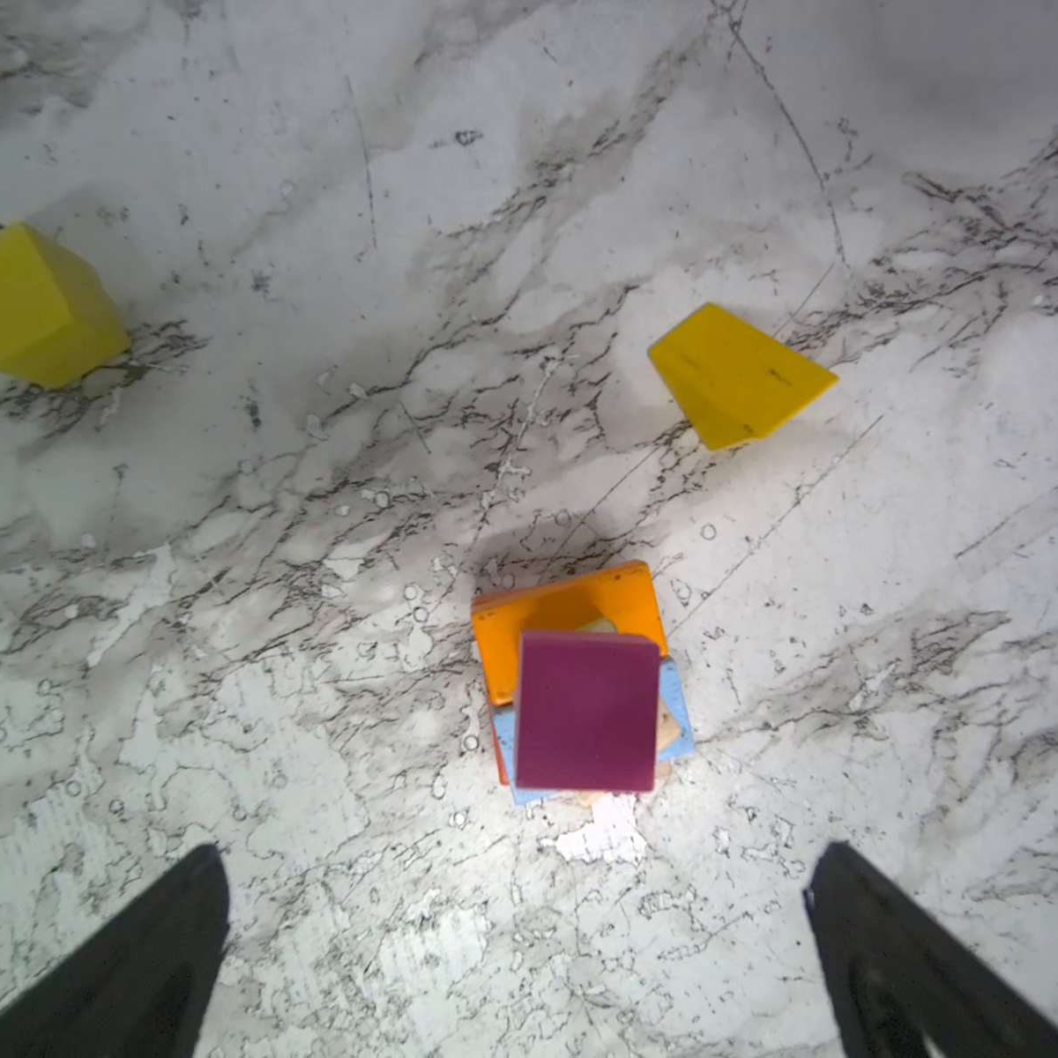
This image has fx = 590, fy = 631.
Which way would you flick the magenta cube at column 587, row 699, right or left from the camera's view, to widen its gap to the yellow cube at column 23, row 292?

Right

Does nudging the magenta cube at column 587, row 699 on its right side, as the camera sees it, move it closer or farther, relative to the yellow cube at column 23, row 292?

Closer

